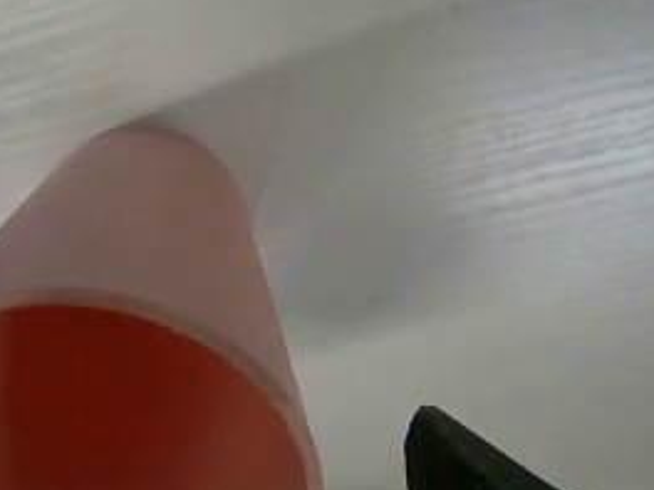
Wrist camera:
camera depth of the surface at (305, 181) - 11 in
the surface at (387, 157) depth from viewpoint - 11 in
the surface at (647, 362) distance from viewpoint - 12 in
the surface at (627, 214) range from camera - 12 in
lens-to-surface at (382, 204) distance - 11 in
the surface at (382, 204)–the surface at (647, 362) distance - 4 in
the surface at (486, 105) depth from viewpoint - 11 in
